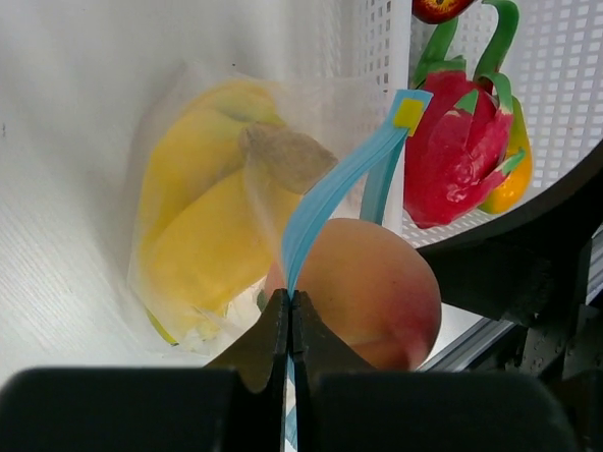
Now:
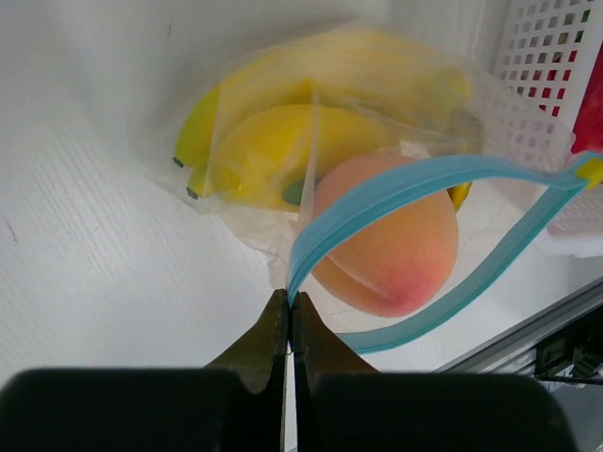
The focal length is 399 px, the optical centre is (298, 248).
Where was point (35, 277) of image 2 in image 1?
out of view
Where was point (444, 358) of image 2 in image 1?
hidden
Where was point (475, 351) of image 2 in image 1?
hidden
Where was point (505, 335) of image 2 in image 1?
[435, 361]
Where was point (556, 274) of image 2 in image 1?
hidden
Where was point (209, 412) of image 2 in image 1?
on the gripper
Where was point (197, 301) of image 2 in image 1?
hidden
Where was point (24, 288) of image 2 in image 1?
out of view
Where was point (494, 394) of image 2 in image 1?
on the gripper
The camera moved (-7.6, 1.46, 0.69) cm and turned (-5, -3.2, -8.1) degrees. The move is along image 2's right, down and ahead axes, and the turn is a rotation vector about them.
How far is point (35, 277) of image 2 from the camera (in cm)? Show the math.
Same point in image 1: out of view, so can't triangulate
Depth: about 25.5 cm
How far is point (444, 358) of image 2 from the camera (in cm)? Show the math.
Same point in image 1: hidden, so can't triangulate
Depth: about 45.2 cm
